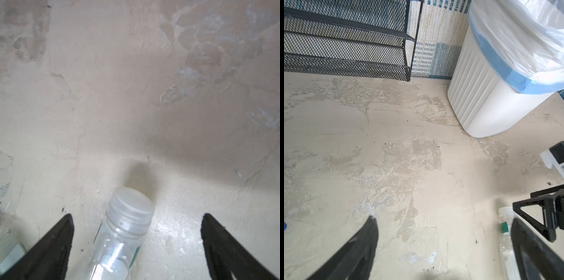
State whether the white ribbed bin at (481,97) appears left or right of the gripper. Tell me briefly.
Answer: Right for the white ribbed bin at (481,97).
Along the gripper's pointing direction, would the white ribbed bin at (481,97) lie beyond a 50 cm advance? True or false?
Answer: False.
